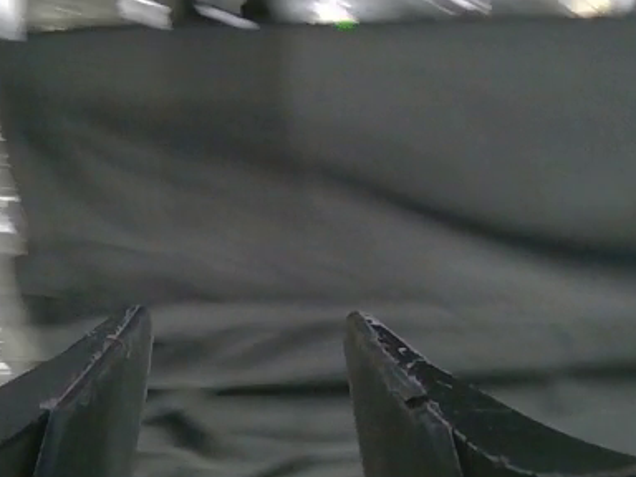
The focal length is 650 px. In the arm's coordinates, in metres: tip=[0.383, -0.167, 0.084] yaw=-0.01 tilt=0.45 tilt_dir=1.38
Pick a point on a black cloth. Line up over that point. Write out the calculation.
Black cloth: at (542, 196)
Going straight down, the gripper lands at: (231, 212)
Gap right in the picture ≈ 0.105 m
Gap up in the picture ≈ 0.005 m
Picture right, in the arm's axes = (cos(yaw), sin(yaw)) = (cos(-0.01), sin(-0.01)) = (1.000, -0.010)
Picture up, in the arm's axes = (-sin(yaw), cos(yaw)) = (0.010, 1.000)
Move = gap right × picture right + gap up × picture up = 0.105 × (1.000, -0.010) + 0.005 × (0.010, 1.000) = (0.105, 0.004) m
Goal = tip + move = (0.383, -0.167) + (0.105, 0.004) = (0.488, -0.163) m
Length of the move = √(0.105² + 0.004²) = 0.105 m
Already lined up (within 0.02 m)? 0.105 ≥ 0.02, so no
